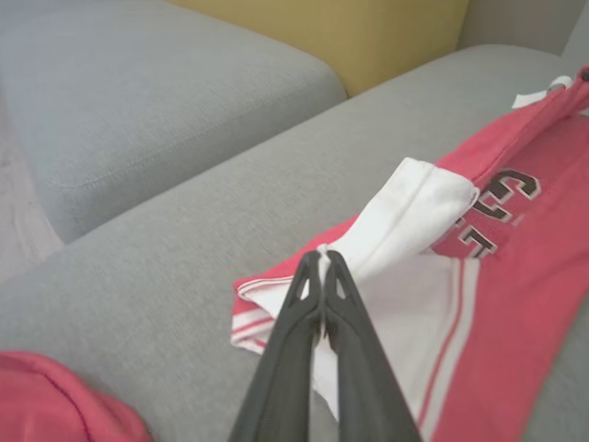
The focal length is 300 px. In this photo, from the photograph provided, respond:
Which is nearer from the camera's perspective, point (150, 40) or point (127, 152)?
point (127, 152)

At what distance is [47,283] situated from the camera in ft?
0.894

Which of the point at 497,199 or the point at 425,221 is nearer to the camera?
the point at 425,221

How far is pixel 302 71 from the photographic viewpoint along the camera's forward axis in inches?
22.99

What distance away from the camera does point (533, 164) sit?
278 millimetres

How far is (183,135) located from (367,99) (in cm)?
28.0

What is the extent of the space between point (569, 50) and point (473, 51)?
398 mm

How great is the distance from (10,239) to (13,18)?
31.73 inches

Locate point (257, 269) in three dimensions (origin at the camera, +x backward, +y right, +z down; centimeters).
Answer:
(-23.9, -2.9, 3.9)

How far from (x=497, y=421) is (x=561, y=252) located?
0.454 ft

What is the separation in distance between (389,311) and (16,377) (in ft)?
0.734

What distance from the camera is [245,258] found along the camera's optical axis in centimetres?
24.9

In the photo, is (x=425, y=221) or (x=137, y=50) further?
(x=137, y=50)

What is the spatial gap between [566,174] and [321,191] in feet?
0.770

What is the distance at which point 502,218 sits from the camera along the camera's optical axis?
23.9cm

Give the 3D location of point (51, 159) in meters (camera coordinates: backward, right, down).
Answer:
(-0.457, -0.350, -0.088)

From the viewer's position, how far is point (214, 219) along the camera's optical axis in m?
0.290

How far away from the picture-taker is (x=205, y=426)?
17.1 cm

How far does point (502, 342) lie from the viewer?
17.3 cm

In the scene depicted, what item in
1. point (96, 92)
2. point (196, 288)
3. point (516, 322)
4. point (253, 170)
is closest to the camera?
point (516, 322)

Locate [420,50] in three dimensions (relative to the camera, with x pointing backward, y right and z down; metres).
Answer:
(-0.612, 0.263, -0.357)

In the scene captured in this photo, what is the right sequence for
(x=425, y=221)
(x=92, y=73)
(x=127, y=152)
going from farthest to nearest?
(x=92, y=73)
(x=127, y=152)
(x=425, y=221)

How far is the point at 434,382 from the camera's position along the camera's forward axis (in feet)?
0.526
